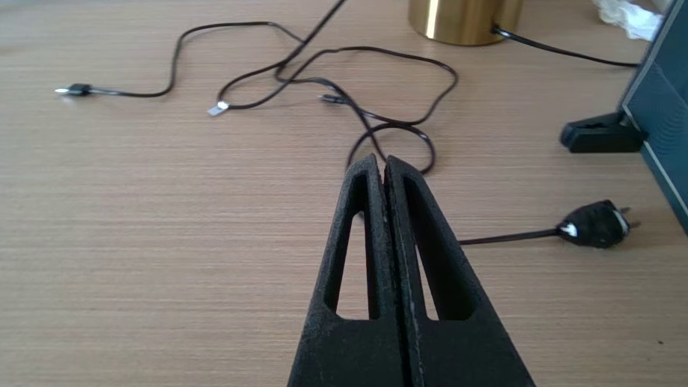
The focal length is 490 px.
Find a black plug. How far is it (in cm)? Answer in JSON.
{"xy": [597, 226], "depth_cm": 34.4}
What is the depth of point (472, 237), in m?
0.354
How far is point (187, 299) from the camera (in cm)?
31.8
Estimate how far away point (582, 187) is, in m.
0.387
